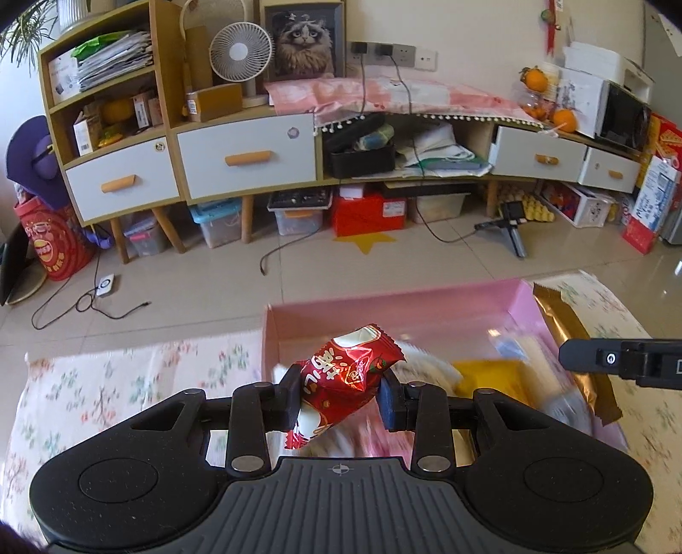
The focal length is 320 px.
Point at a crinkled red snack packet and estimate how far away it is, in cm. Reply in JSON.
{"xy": [341, 375], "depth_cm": 12.5}
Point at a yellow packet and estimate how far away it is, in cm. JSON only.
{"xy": [490, 379], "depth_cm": 20.4}
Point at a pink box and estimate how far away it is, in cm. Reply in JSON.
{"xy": [384, 307], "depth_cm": 27.5}
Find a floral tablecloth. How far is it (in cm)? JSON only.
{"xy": [107, 384], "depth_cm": 24.0}
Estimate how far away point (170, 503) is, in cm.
4.3
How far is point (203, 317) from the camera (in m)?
0.751
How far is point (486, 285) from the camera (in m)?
0.282
